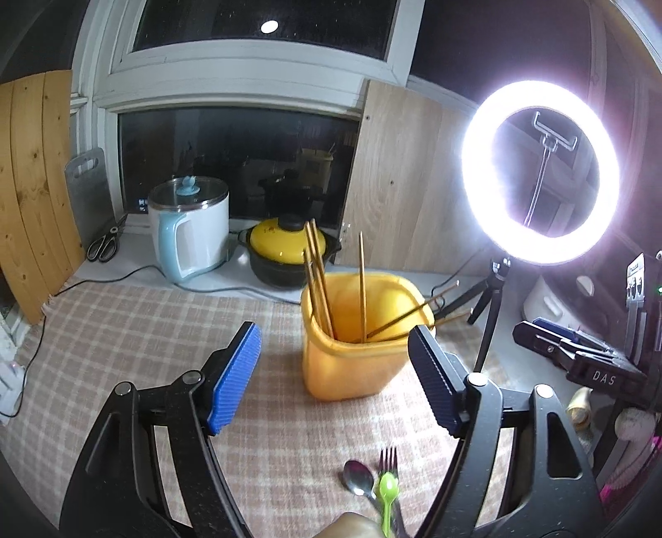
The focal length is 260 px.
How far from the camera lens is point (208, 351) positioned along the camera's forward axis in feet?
1.074

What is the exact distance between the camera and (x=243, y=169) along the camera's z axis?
0.555 m

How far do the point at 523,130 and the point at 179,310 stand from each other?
0.925 m

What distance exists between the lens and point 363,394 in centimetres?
31.2

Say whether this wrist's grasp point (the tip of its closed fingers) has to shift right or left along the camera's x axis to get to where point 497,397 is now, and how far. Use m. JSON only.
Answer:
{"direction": "right", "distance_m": 0.053}

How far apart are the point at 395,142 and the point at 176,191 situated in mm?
445

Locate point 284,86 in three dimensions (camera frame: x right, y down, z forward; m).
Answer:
(-0.094, -0.343, 0.406)

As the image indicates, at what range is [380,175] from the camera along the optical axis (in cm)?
49.9

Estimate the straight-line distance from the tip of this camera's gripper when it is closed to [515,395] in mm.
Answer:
94

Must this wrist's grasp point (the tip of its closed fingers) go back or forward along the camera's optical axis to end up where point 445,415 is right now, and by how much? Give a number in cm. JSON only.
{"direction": "back", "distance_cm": 6.3}

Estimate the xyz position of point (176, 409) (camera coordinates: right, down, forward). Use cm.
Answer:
(-4.6, 4.4, 5.6)

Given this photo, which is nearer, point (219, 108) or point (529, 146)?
point (219, 108)

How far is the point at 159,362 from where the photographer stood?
0.933 ft

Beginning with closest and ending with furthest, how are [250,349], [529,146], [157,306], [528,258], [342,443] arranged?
[250,349], [342,443], [528,258], [157,306], [529,146]

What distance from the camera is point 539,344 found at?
13.8 centimetres

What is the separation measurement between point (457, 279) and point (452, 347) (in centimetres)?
27.2

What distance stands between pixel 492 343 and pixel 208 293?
22.83 inches

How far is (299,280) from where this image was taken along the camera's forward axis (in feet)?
1.494

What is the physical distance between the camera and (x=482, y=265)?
2.194 feet

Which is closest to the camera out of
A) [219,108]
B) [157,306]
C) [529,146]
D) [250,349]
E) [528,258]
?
[250,349]

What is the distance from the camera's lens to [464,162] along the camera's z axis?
301 mm

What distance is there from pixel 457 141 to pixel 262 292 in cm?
52.7

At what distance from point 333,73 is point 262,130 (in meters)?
0.207

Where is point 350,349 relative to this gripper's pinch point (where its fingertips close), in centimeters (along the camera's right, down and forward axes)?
(1.7, 4.4, 9.1)

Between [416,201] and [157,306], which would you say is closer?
[157,306]

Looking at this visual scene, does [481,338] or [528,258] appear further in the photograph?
[481,338]

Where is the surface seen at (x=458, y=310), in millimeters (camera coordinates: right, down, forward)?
(287, 110, 523)
